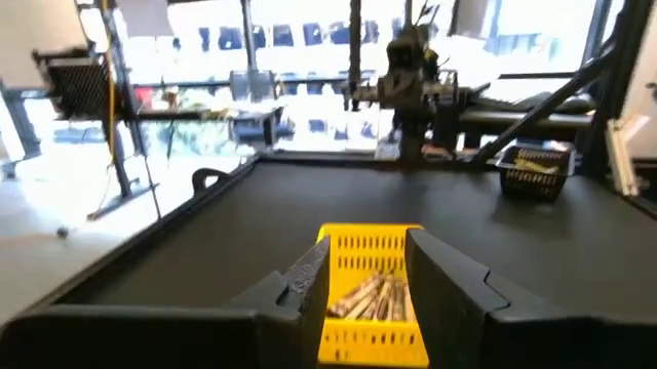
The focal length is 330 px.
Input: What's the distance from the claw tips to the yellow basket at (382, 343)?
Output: 19.0 centimeters
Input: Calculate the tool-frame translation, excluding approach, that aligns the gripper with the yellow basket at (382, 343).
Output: right by 3.0 centimeters, down by 15.2 centimeters
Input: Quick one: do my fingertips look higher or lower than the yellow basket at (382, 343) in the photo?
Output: higher
